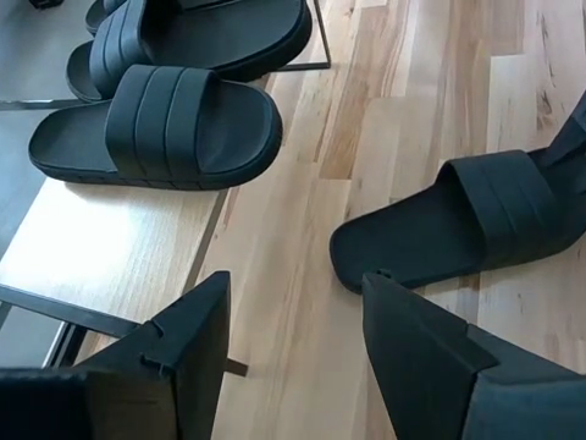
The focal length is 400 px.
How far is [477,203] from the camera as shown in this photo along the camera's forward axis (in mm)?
337

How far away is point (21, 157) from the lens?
7.115 feet

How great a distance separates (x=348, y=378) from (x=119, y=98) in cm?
30.7

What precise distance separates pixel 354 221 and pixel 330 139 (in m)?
0.13

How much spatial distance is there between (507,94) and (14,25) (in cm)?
382.0

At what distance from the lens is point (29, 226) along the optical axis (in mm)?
363

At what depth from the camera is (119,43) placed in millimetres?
338

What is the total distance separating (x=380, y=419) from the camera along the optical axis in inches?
13.47

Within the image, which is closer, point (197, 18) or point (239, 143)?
point (239, 143)

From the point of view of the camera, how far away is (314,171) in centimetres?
48.2

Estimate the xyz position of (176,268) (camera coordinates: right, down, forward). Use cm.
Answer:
(-8.8, 3.6, 29.3)

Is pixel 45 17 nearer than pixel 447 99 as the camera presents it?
No

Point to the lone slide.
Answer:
[473,220]

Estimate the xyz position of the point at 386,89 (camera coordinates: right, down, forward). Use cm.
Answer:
(11.7, -16.5, 51.0)

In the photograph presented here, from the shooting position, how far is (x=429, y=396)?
7.2 centimetres

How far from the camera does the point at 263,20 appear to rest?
34.1cm

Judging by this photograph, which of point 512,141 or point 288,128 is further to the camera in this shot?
point 288,128

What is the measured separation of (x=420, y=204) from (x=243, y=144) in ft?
0.65
